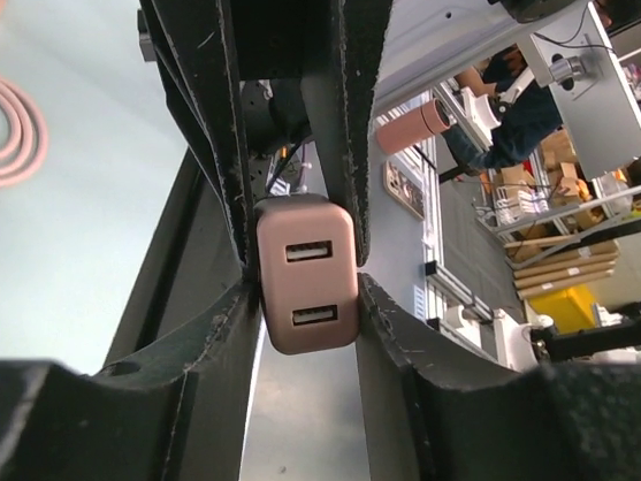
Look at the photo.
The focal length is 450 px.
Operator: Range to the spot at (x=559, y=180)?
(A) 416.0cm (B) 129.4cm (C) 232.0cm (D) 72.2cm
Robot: A
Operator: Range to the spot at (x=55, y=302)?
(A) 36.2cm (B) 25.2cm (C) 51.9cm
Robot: A
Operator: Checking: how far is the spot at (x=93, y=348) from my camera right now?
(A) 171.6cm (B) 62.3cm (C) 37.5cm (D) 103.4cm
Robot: C
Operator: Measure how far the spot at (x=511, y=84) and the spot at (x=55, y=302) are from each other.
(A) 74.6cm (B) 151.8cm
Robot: B
